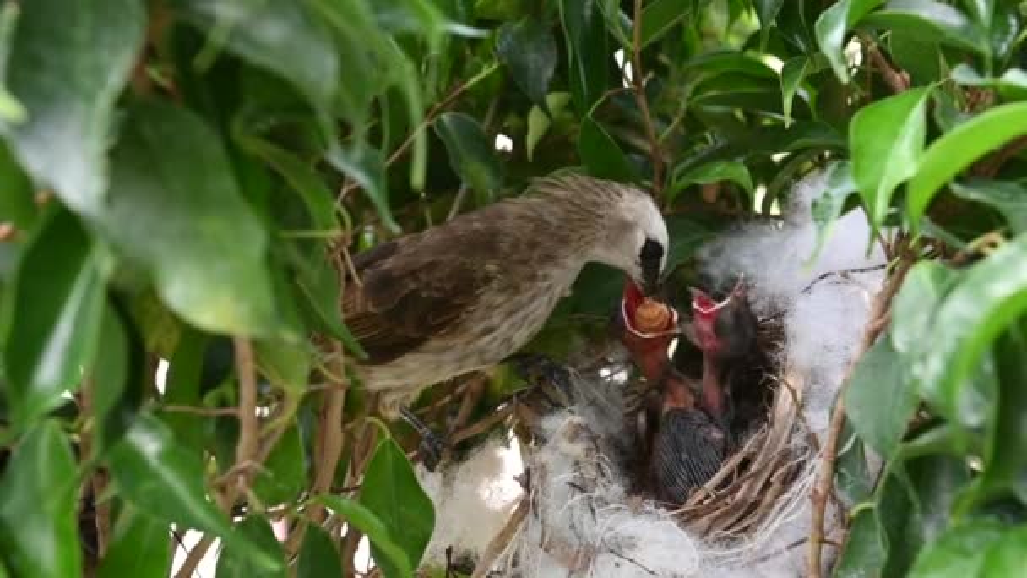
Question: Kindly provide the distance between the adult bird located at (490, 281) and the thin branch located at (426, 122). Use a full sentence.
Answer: The Euclidean distance from the adult bird located at (490, 281) to the thin branch located at (426, 122) measures 10.6 cm.

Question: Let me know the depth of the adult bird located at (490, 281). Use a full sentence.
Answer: Relative to the camera, the adult bird located at (490, 281) sits at a depth of 78.0 cm.

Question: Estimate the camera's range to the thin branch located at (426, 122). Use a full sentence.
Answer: The camera sees the thin branch located at (426, 122) at a depth of 68.9 cm.

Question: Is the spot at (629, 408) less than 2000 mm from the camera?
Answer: yep

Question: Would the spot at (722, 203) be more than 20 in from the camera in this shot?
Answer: yep

